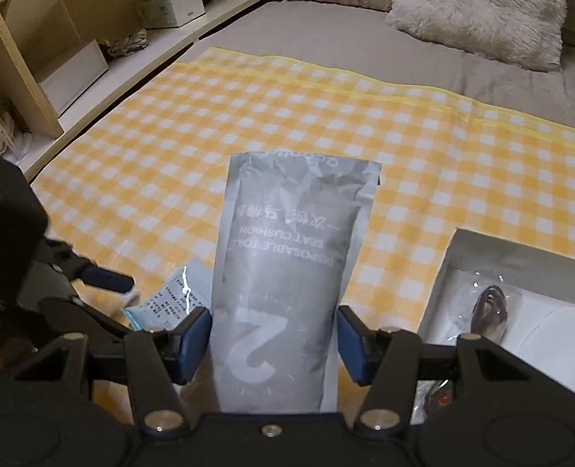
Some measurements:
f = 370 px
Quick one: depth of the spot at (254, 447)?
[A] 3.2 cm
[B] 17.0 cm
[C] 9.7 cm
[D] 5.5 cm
D

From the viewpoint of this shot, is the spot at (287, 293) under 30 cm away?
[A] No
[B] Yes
B

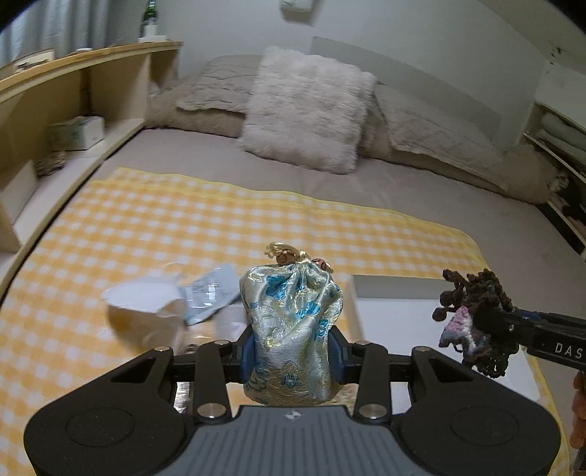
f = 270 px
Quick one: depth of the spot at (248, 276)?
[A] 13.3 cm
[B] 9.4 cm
A

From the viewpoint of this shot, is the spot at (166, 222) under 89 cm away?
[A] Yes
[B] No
A

